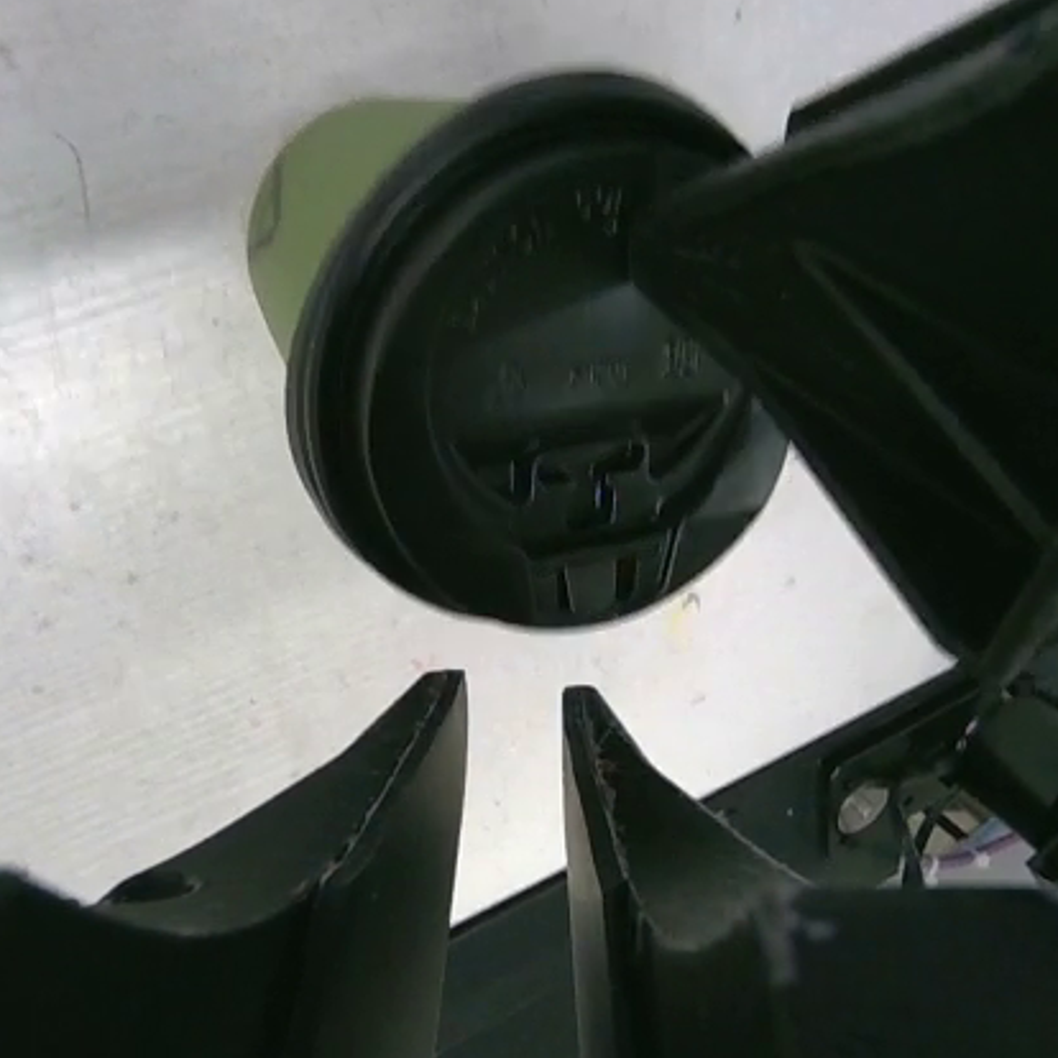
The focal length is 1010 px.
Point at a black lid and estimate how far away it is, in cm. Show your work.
Position in the image: (525, 445)
Endpoints: (486, 98), (565, 623)
Span in the image = sqrt((565 - 486)**2 + (623 - 98)**2) = 531 px
Actual span ~ 8.2 cm
Depth = focal length * actual span / span in the image = 1010 * 8.2 / 531 = 15.6 cm
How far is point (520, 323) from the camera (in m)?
0.146
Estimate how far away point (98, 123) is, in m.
0.209
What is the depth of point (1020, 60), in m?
0.083
